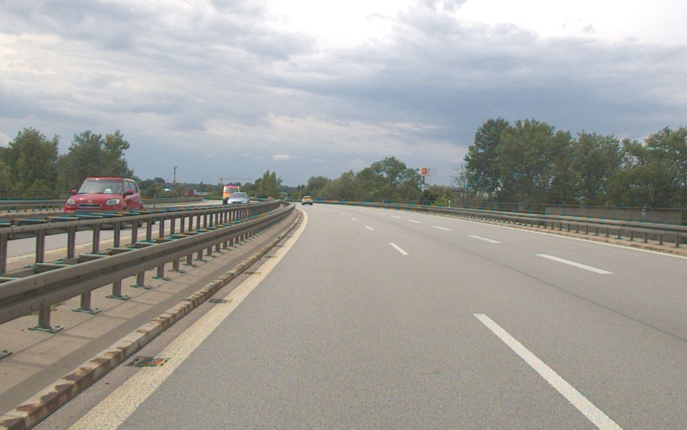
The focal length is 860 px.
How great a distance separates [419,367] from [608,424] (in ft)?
7.35

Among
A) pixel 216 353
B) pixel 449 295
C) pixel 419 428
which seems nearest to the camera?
pixel 419 428

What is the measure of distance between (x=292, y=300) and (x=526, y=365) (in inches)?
215

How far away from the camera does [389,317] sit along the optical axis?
427 inches

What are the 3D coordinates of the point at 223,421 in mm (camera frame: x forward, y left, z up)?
(5765, 800, -1312)

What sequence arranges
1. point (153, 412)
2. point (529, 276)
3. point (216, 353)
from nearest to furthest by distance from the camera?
point (153, 412) → point (216, 353) → point (529, 276)

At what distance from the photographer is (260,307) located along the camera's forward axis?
38.5 ft

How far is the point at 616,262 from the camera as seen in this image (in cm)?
1981

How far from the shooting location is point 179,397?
653 centimetres

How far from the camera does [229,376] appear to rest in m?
7.37

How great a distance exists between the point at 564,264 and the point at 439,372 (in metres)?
12.4

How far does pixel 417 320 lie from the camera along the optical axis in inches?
411

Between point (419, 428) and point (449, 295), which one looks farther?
point (449, 295)

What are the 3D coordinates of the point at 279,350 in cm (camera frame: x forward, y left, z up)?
(847, 63, -127)

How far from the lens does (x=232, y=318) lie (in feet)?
35.2

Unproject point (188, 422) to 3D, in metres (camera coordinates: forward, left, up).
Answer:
(5.80, 1.03, -1.32)

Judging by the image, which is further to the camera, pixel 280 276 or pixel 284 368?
pixel 280 276

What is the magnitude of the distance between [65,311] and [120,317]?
1.87 ft

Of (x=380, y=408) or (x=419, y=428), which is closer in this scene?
(x=419, y=428)

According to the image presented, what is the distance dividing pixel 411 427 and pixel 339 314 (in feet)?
17.3

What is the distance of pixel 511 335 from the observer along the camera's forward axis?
935cm

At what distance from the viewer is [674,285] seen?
47.9ft

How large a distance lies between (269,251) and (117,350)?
51.5 feet
